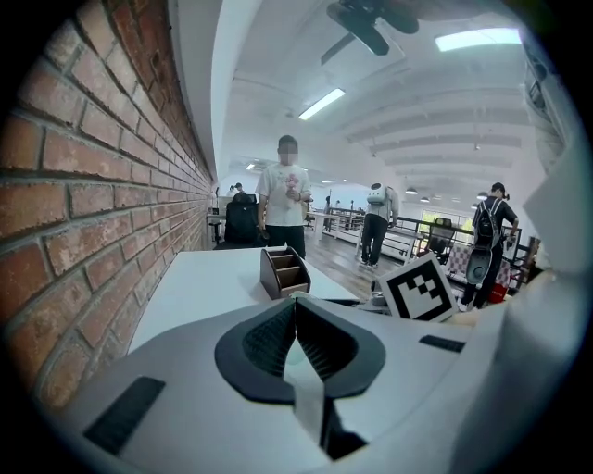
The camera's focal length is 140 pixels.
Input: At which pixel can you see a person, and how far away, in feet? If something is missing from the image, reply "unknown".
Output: column 285, row 200, 4.0 feet
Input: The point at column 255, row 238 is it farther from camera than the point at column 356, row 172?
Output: no
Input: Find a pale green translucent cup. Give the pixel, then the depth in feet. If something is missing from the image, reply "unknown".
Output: unknown
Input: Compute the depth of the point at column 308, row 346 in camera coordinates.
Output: 0.3 feet
